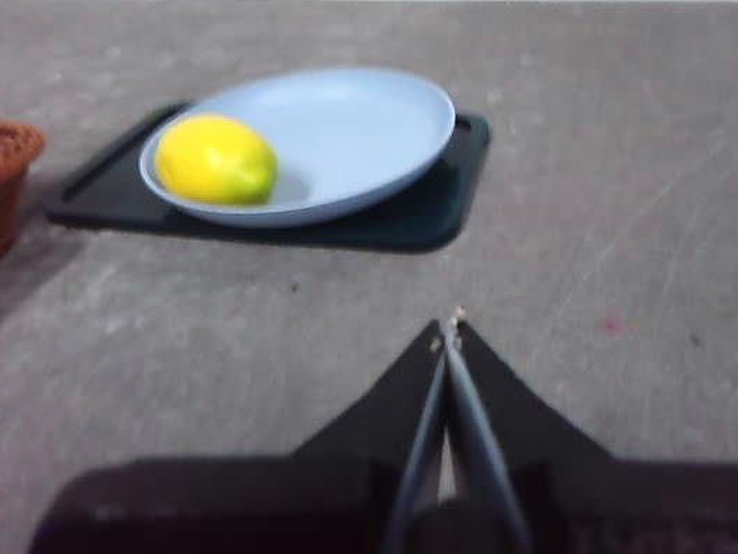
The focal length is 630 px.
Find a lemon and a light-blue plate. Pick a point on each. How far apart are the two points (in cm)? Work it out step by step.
Lemon: pixel (213, 159), depth ~ 34.5 cm
Light-blue plate: pixel (354, 134), depth ~ 44.7 cm
Difference in the image plane ~ 6.7 cm
Depth difference = 44.7 - 34.5 = 10.2 cm
Distance = sqrt(difference in the image plane**2 + depth difference**2) = sqrt(6.7**2 + 10.2**2) = 12.2 cm
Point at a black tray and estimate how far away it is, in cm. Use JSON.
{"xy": [103, 195], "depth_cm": 40.9}
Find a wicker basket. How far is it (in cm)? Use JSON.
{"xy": [11, 141], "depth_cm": 35.9}
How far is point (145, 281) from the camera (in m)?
0.342
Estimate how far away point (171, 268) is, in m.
0.350
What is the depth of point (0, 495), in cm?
23.8
